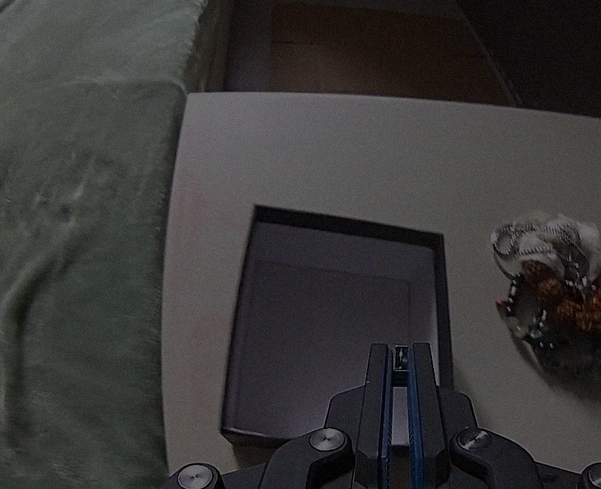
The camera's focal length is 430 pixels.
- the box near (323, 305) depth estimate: 26 centimeters
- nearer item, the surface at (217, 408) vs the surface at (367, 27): the surface at (217, 408)
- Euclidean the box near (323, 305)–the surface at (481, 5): 141 centimeters
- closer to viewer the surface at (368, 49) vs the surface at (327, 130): the surface at (327, 130)
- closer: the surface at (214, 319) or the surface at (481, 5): the surface at (214, 319)
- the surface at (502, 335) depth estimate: 25 centimeters
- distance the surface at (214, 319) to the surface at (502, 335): 19 centimeters
